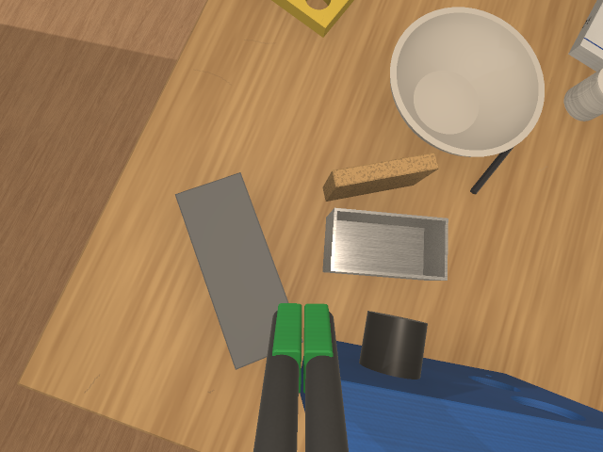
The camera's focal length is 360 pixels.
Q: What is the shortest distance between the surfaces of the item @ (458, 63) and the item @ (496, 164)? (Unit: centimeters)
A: 1.9
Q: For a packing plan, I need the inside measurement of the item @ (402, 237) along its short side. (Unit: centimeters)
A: 3.6
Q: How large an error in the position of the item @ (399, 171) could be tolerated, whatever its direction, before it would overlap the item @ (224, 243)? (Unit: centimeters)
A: 5.1
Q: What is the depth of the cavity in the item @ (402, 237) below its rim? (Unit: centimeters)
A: 3.2
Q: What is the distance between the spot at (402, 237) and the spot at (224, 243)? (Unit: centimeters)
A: 12.7
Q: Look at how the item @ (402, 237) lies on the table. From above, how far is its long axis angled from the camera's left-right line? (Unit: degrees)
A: 4
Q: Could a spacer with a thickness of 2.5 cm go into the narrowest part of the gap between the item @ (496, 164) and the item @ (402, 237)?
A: yes
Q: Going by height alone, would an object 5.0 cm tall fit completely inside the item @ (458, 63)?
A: no
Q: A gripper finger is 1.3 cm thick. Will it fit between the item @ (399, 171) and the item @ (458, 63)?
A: no
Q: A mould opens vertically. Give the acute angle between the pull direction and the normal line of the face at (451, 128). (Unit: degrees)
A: 1
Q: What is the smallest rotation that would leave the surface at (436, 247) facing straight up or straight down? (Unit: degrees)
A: 90
